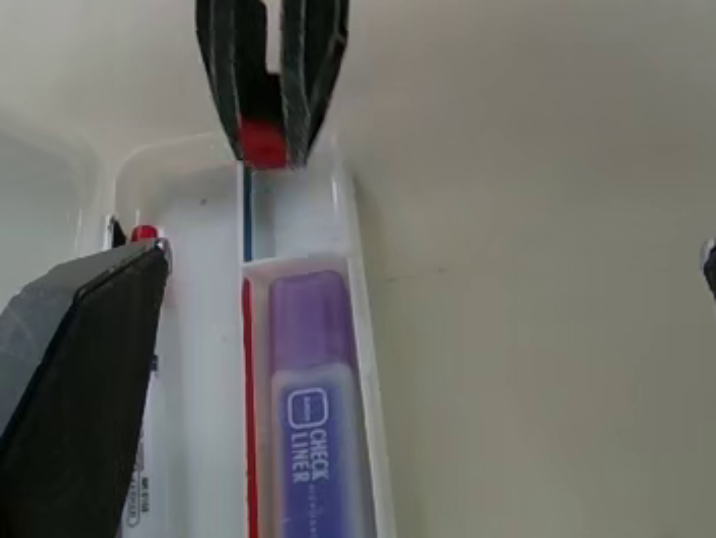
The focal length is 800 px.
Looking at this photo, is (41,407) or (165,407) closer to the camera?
(41,407)

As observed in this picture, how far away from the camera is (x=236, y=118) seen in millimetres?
252

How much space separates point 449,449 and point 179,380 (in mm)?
89

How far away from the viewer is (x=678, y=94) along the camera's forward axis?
0.955 ft

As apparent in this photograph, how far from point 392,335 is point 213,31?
11.2 centimetres

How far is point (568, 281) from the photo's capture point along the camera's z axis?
0.26m

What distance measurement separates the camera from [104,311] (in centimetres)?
8.4

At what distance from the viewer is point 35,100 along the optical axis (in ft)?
1.15

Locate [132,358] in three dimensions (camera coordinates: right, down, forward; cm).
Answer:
(-2.6, 1.0, 9.3)

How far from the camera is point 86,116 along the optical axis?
0.34 m

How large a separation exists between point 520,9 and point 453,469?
0.638 ft

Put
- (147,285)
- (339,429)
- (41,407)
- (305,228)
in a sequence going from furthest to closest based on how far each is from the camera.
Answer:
(305,228) → (339,429) → (147,285) → (41,407)

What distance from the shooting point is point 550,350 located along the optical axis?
0.25m

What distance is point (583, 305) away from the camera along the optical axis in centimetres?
25.5

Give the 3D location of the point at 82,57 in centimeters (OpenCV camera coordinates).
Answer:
(-12.5, -9.6, 36.1)

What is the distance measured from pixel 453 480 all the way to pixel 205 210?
132 mm

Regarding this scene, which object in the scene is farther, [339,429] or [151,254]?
[339,429]

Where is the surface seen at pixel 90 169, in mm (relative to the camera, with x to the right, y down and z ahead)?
(-102, -38, 307)

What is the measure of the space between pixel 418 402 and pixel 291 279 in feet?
0.19

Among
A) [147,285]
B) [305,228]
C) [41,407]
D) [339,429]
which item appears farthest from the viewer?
[305,228]

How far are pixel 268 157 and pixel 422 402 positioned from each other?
0.301 feet

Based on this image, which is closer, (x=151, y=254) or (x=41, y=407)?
(x=41, y=407)

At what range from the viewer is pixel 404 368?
0.26 metres
